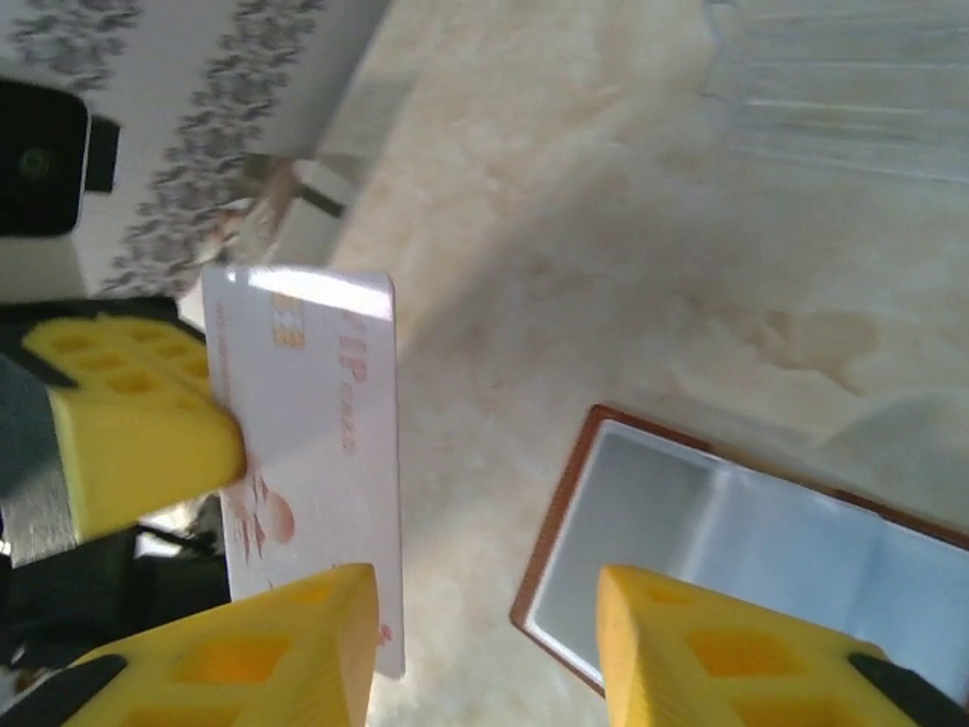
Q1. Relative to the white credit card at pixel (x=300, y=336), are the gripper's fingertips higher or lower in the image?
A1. lower

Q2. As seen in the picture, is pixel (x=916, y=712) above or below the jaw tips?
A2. below

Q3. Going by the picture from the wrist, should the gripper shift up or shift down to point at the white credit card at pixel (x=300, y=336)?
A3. up

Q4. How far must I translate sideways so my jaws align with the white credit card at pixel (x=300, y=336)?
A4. 38 millimeters left

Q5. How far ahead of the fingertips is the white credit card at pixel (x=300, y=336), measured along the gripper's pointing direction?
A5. 43 millimeters

